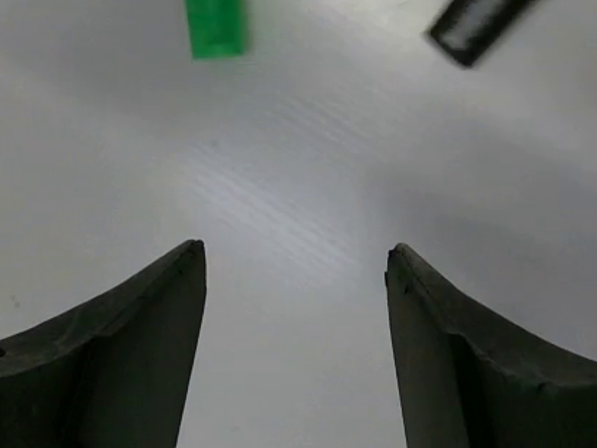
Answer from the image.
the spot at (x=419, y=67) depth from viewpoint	24.2 centimeters
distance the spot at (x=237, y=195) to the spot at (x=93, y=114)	9.4 centimeters
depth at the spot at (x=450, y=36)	22.4 centimeters
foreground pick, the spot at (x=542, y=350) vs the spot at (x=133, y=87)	the spot at (x=542, y=350)
